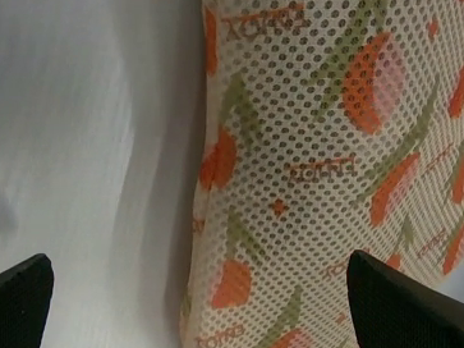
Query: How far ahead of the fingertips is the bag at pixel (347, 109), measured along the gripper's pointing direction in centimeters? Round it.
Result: 4 cm
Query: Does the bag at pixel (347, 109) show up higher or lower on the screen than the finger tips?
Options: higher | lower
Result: higher
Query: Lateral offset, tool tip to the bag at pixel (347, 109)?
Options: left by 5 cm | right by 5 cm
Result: right by 5 cm
